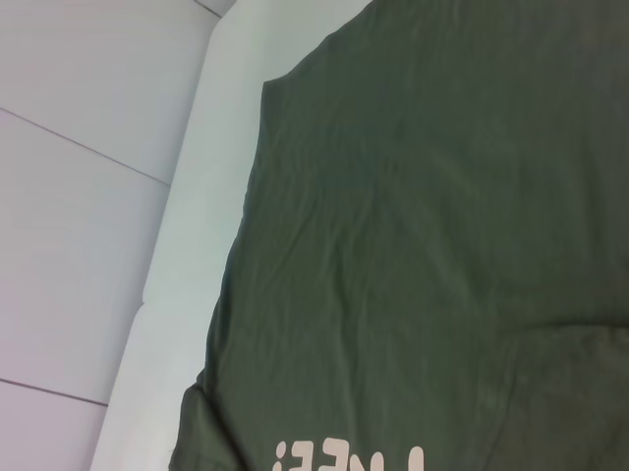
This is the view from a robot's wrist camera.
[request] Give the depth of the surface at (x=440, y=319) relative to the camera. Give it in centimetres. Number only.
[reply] 40.8
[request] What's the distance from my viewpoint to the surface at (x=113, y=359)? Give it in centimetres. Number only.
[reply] 92.5
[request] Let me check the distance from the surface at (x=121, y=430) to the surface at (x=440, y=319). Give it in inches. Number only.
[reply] 22.4
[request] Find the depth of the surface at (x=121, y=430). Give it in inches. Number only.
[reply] 31.8
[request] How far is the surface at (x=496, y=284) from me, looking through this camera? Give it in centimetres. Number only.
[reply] 38.1
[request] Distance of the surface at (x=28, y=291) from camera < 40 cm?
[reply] No.
